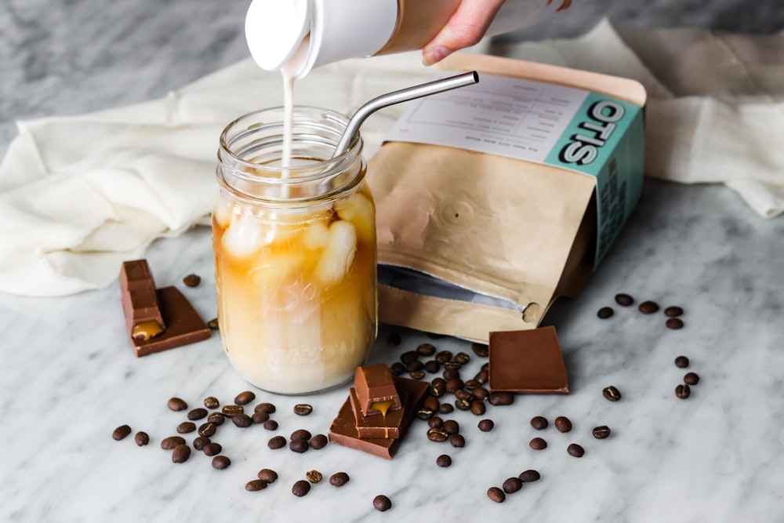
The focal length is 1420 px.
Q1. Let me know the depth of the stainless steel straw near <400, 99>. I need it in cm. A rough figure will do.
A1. 65

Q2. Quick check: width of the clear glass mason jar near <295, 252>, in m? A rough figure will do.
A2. 0.08

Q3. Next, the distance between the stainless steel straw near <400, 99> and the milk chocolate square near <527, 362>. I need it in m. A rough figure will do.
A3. 0.15

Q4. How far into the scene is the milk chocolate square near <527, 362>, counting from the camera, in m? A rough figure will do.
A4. 0.70

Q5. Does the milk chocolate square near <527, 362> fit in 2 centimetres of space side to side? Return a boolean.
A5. False

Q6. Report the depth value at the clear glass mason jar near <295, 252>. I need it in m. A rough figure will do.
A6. 0.65

